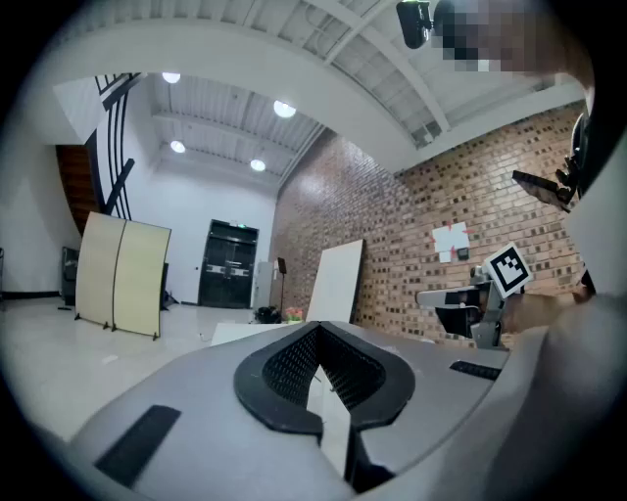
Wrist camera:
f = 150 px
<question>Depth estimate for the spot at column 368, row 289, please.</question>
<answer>Depth: 1.73 m.</answer>
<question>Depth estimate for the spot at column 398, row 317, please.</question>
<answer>Depth: 1.34 m.</answer>
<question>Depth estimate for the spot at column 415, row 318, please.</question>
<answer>Depth: 1.18 m.</answer>
